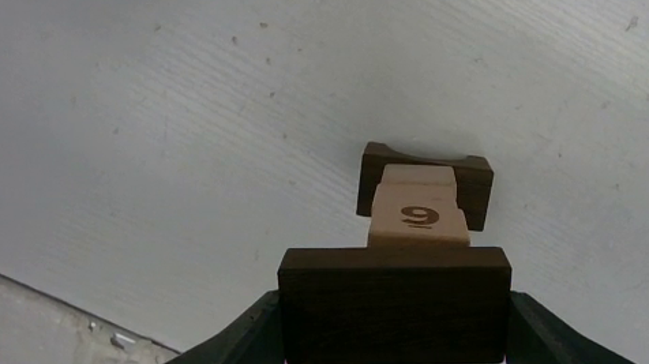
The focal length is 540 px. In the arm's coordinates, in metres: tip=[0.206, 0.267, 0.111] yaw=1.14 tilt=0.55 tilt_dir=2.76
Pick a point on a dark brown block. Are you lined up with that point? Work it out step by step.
Dark brown block: pixel (360, 307)
Going straight down, the gripper lands at: (401, 292)
Offset right in the image ~ -0.010 m
Offset up in the image ~ 0.002 m
Image right, in the arm's axes = (cos(yaw), sin(yaw)) = (cos(1.14), sin(1.14)) = (0.418, 0.909)
Image up, in the arm's axes = (-sin(yaw), cos(yaw)) = (-0.909, 0.418)
Move = offset right * image right + offset up * image up = -0.010 * (0.418, 0.909) + 0.002 * (-0.909, 0.418) = (-0.006, -0.008) m
New position = tip + move = (0.206, 0.267) + (-0.006, -0.008) = (0.200, 0.259) m
Length of the move = sqrt((-0.006)**2 + (-0.008)**2) = 0.010 m
Lined up (within 0.02 m)? 0.010 < 0.02, so yes
